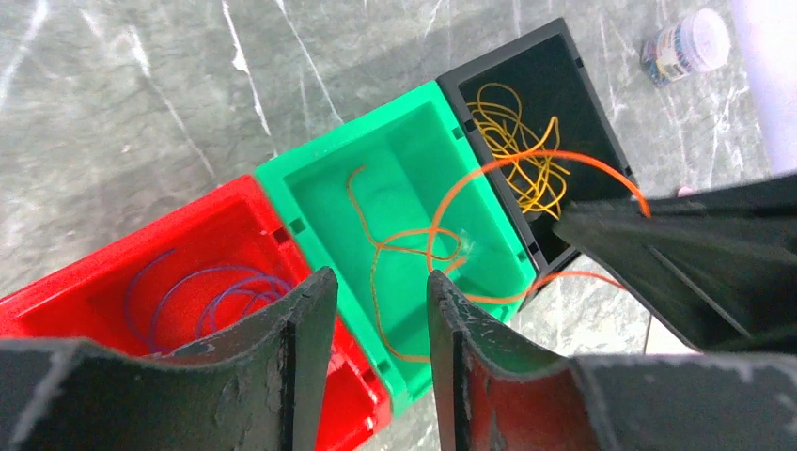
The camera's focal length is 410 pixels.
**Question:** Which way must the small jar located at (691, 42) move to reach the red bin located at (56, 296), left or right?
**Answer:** Left

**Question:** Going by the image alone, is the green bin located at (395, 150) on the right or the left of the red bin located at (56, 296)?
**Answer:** Right

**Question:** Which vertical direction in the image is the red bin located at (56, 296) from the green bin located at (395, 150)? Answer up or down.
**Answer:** Down

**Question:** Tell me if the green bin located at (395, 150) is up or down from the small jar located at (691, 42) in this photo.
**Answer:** Down

